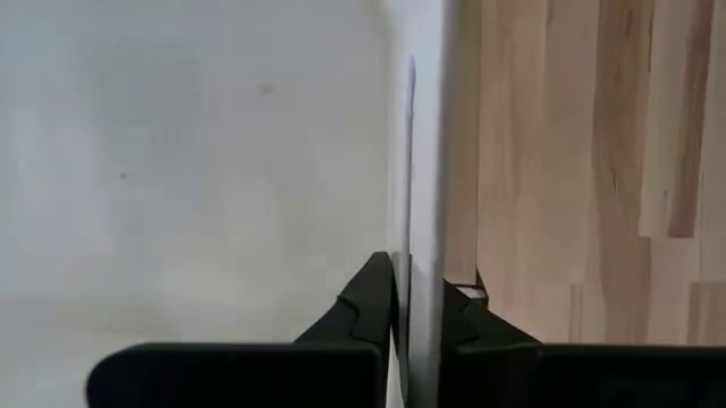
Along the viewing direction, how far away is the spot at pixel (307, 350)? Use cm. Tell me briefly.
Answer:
Along the camera's viewing axis, the spot at pixel (307, 350) is 3.6 cm out.
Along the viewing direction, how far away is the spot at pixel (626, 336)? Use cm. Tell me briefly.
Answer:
Along the camera's viewing axis, the spot at pixel (626, 336) is 35.0 cm out.
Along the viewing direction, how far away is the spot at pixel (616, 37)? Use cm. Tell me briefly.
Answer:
Along the camera's viewing axis, the spot at pixel (616, 37) is 33.4 cm out.
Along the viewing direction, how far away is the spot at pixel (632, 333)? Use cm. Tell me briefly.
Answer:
Along the camera's viewing axis, the spot at pixel (632, 333) is 34.9 cm out.
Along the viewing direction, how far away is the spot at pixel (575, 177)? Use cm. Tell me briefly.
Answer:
Along the camera's viewing axis, the spot at pixel (575, 177) is 35.0 cm out.
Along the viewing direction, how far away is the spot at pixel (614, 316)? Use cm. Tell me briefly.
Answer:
Along the camera's viewing axis, the spot at pixel (614, 316) is 35.2 cm out.
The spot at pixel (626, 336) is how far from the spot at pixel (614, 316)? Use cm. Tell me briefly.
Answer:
Going straight from the spot at pixel (614, 316) to the spot at pixel (626, 336) covers 2.1 cm.
